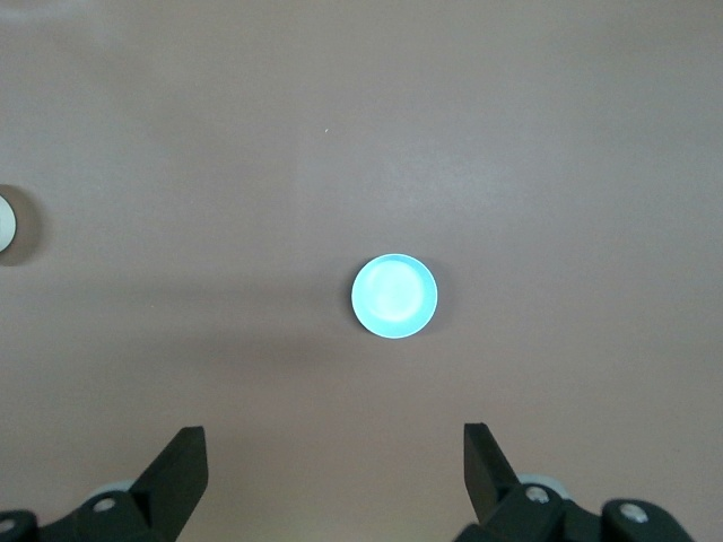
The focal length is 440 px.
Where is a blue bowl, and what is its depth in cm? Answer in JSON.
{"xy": [394, 295], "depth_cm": 65.4}
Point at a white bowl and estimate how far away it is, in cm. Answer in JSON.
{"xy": [5, 221], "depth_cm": 62.7}
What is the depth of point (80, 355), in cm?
67.4
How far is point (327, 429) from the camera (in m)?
0.69
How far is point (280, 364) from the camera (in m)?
0.67
